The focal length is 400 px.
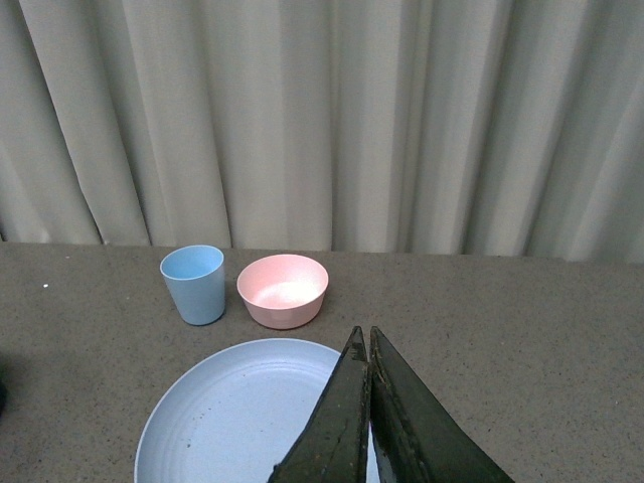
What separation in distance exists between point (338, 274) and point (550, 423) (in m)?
0.329

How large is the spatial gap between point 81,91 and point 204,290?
328mm

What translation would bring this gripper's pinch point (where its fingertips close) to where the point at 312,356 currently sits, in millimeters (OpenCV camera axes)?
(-19, 97, 333)

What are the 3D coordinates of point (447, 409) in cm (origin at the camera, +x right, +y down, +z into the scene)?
(12.7, 16.6, 40.6)

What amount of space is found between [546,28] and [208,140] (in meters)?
0.474

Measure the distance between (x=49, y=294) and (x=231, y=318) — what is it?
0.283 m

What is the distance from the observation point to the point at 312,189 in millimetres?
623

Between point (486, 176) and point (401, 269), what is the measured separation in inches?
7.90

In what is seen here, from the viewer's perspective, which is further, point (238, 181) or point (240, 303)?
point (238, 181)

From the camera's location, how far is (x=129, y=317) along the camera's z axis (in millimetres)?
533

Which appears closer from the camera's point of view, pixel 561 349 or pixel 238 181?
pixel 561 349

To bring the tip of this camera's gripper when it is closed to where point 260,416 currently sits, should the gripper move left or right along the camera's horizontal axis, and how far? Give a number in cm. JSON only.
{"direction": "left", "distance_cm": 6.9}

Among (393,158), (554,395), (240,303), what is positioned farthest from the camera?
(393,158)

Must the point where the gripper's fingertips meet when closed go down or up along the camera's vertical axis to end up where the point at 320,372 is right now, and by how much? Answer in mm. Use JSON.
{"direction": "down", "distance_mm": 111}

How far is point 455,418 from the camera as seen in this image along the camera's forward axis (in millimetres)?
397

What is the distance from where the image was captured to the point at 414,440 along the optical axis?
64 mm

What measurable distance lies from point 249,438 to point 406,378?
1.110 feet

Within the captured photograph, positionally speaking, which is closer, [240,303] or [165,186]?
[240,303]

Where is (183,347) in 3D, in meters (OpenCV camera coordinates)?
(-0.168, 0.123, 0.484)

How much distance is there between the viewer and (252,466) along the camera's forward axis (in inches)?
13.68

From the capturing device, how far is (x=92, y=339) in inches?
19.65

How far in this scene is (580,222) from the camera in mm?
617

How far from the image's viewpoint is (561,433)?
382 mm

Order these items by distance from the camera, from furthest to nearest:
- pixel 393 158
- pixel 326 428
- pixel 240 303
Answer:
pixel 393 158 > pixel 240 303 > pixel 326 428

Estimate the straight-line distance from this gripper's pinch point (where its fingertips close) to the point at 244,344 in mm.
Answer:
361

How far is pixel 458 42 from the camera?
0.524 m

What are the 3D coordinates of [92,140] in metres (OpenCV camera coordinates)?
(-0.334, -0.154, 0.576)
